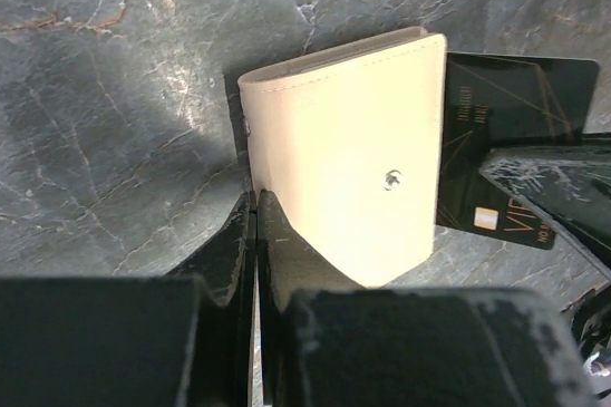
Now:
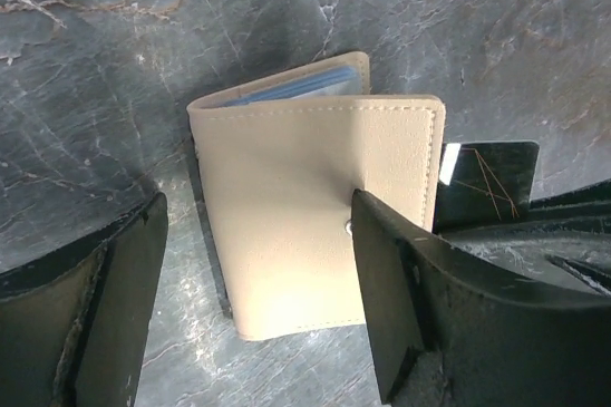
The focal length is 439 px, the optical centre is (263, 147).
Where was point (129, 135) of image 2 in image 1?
[76, 162]
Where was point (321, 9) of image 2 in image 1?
[299, 9]
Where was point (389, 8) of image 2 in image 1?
[384, 2]
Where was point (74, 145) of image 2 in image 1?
[11, 176]
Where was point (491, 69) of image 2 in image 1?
hidden
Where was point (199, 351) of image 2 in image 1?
hidden
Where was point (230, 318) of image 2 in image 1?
hidden
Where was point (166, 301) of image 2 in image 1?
hidden
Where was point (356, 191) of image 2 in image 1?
moved
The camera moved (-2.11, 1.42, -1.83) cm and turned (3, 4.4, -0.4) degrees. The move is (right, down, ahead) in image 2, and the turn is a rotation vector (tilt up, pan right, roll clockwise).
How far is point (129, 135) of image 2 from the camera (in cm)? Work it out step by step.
In image 1: (76, 162)
Lens distortion: small
With the camera's turn undone = (76, 162) rotated by (-3, -4.4, 0.4) degrees = (34, 185)
Disparity in x = 34 - 129 = -95 px
Pixels from centre = 34 - 263 = -229 px
Depth = (focal length × move right - pixels from centre × move ahead) / disparity = (439 × (-2.11) - (-229) × (-1.83)) / (-95) = (-926.29 - 419.07) / (-95) = -1345.36 / (-95) = 14.2 cm
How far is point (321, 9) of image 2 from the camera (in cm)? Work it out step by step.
In image 1: (299, 9)
Lens distortion: small
With the camera's turn undone = (299, 9) rotated by (-3, -4.4, 0.4) degrees = (266, 34)
Disparity in x = 266 - 321 = -55 px
Pixels from centre = 266 - 263 = 3 px
Depth = (focal length × move right - pixels from centre × move ahead) / disparity = (439 × (-2.11) - 3 × (-1.83)) / (-55) = (-926.29 - (-5.49)) / (-55) = -920.8 / (-55) = 16.7 cm
